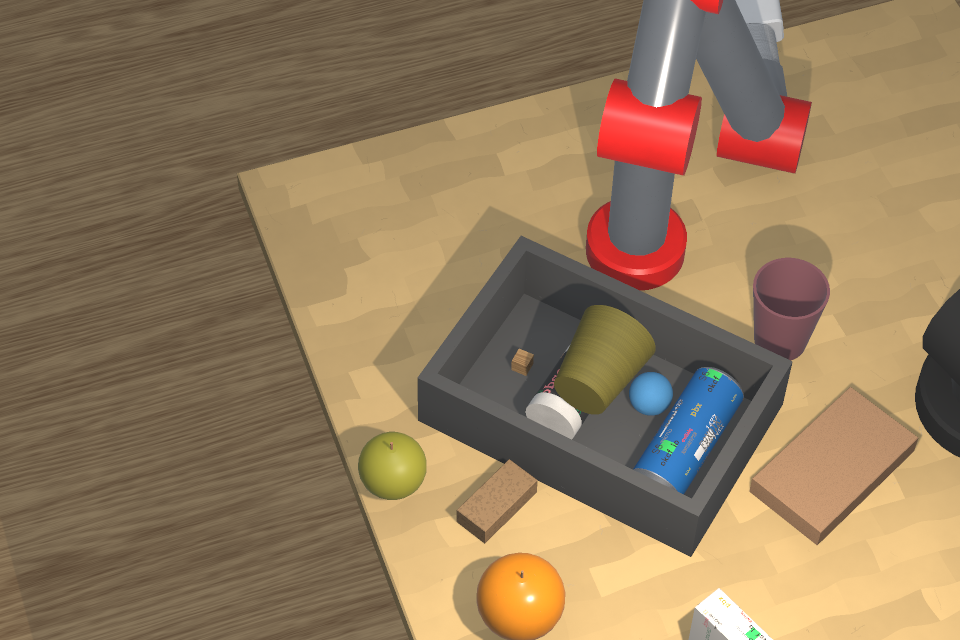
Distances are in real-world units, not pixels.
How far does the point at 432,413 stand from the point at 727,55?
454mm

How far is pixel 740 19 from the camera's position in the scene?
6.903ft

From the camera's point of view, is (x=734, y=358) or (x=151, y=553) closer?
(x=734, y=358)

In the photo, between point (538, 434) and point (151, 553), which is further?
point (151, 553)

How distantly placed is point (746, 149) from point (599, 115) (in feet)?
0.59

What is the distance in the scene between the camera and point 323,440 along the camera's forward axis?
318.4cm

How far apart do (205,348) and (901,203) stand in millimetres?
1327

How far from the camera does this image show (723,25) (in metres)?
2.08

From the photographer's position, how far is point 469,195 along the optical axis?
2.28 metres

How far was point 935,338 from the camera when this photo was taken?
6.732 feet

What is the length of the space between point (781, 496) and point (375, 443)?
38.7 cm

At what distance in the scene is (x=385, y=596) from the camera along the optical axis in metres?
3.03

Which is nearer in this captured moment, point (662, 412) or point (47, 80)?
point (662, 412)

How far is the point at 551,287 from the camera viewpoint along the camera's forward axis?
2170mm

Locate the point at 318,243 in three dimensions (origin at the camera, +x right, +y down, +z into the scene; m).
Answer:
(-0.168, -0.079, 2.242)

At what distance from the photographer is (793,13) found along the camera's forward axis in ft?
12.14

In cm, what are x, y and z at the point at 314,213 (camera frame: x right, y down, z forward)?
(-17.4, -11.2, 226.6)
